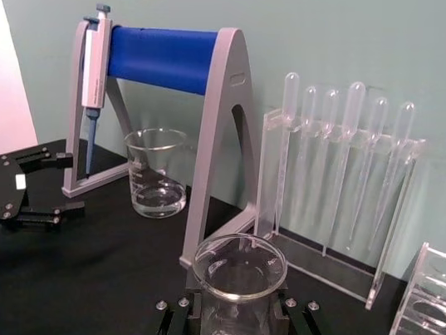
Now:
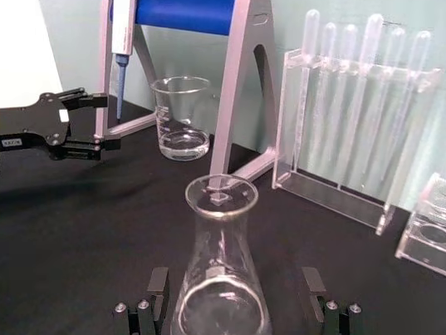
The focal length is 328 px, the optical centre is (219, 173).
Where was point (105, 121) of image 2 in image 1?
[73, 174]
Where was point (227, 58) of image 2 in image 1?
[204, 119]
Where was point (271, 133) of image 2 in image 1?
[251, 190]
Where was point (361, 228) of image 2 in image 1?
[349, 301]
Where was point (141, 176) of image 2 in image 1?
[110, 238]
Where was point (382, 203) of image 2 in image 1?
[371, 270]
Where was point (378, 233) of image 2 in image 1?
[367, 307]
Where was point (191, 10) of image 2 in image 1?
[166, 66]
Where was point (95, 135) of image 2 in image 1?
[63, 188]
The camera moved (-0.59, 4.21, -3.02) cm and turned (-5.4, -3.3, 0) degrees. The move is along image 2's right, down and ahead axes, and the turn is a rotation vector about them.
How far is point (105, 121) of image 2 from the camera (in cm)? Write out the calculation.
In image 1: (73, 174)
Lens distortion: small
With the camera's turn undone = (73, 174) rotated by (5.4, 3.3, 0) degrees = (95, 143)
Disparity in y = 143 - 121 = 22 px
Pixels from centre = 143 - 173 = -30 px
Depth = (focal length * move down - pixels from centre * move ahead) / disparity = (328 * 4.21 - (-30) * (-3.02)) / 22 = (1380.88 - 90.6) / 22 = 1290.28 / 22 = 58.6 cm
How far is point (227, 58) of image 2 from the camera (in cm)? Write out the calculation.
In image 1: (204, 119)
Lens distortion: small
With the camera's turn undone = (204, 119) rotated by (5.4, 3.3, 0) degrees = (223, 87)
Disparity in y = 87 - 58 = 29 px
Pixels from centre = 87 - 173 = -86 px
Depth = (focal length * move down - pixels from centre * move ahead) / disparity = (328 * 4.21 - (-86) * (-3.02)) / 29 = (1380.88 - 259.72) / 29 = 1121.16 / 29 = 38.7 cm
